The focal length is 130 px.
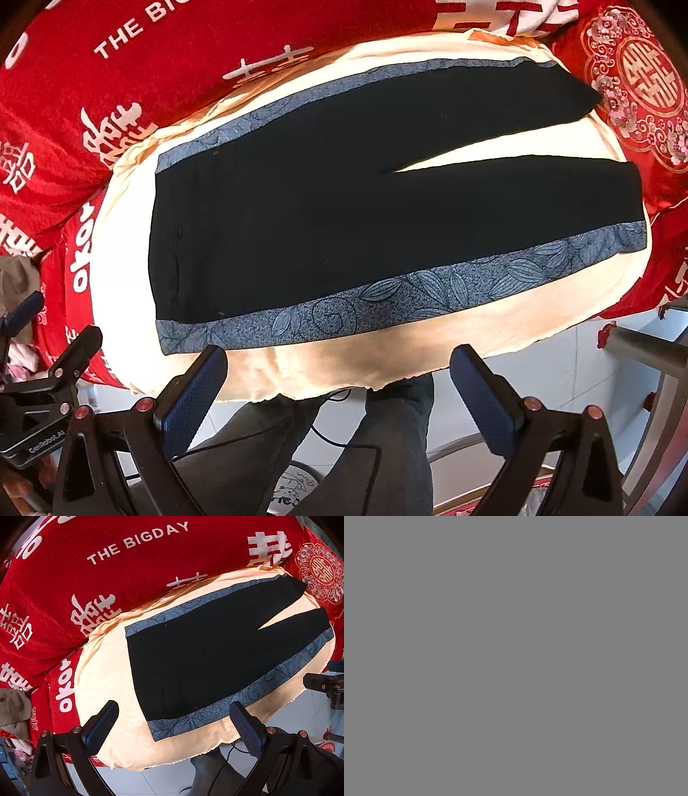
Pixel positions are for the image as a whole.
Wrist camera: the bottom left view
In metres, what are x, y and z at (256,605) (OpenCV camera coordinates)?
(0.278, -0.187, 0.347)

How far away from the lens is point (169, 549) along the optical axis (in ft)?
0.944

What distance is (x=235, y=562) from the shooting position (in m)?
0.356

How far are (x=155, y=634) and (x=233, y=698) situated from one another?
0.290 metres

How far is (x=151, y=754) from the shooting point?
0.323 meters

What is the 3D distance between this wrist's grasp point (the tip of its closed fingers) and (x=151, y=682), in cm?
23.7

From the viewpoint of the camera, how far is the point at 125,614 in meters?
0.428

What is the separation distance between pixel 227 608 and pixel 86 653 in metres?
0.529

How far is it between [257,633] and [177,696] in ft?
0.963

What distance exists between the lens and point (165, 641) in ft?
1.277

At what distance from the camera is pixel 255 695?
288 mm

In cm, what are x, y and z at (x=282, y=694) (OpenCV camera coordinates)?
(32.7, 10.0, 28.6)

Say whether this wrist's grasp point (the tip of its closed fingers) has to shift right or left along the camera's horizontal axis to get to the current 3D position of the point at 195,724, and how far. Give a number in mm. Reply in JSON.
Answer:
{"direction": "right", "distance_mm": 59}

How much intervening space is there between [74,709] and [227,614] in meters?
0.663

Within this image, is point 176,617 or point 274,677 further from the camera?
point 176,617

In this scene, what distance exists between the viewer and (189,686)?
1.092 feet

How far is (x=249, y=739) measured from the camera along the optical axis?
2.76 inches

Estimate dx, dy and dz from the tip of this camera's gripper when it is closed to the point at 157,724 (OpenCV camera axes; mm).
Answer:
(-41, 131, 190)

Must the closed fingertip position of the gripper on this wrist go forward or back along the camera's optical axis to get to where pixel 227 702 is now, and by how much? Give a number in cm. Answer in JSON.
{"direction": "forward", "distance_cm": 17.1}

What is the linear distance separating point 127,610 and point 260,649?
442mm

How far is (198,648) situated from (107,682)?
1.005 feet

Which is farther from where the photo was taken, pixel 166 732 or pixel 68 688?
pixel 68 688

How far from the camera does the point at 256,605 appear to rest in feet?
1.138

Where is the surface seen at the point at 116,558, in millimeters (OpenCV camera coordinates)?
(-159, -290, 265)
